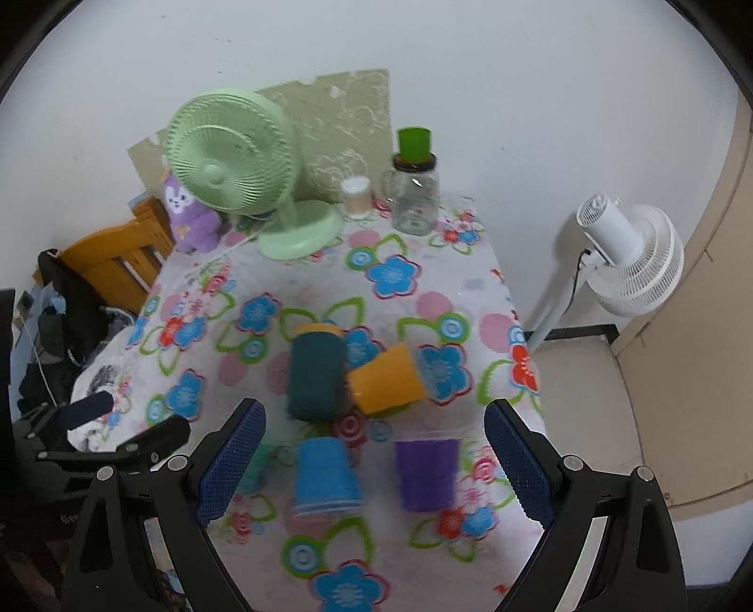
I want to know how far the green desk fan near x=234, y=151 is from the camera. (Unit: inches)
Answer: 11.1 in
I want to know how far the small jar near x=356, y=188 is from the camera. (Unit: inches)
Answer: 19.5 in
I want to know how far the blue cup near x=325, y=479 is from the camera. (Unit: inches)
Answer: 9.4 in
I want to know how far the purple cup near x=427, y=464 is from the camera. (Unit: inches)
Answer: 9.5 in
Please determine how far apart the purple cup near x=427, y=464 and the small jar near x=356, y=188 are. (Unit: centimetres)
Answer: 46.3 cm
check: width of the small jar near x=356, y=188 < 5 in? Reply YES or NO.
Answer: YES
